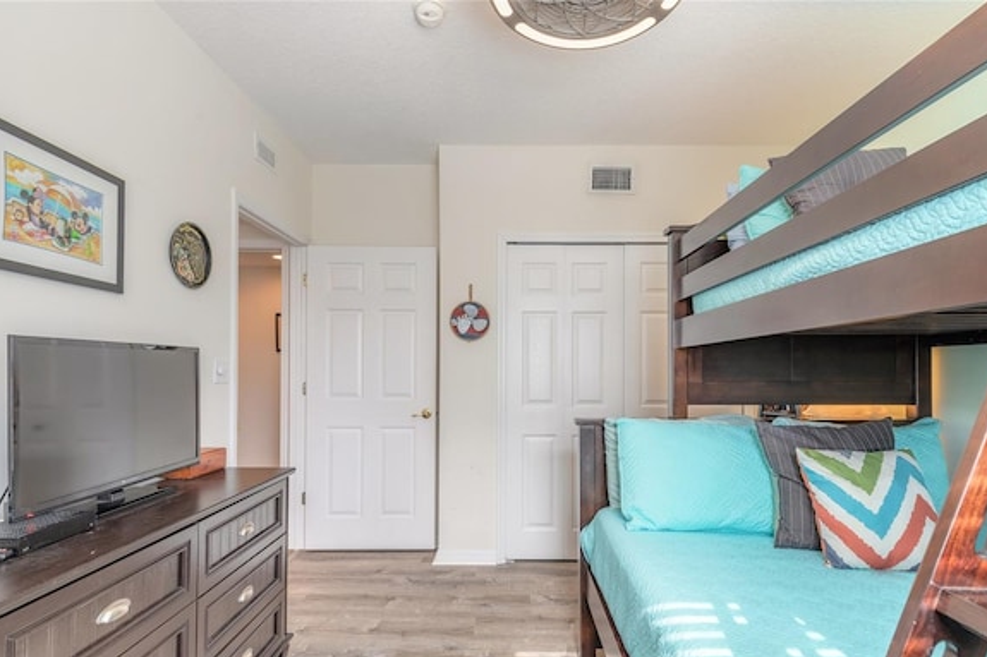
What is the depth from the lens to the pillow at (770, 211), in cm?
170.4
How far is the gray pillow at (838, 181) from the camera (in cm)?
159.0
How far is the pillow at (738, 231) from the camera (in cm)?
184.3
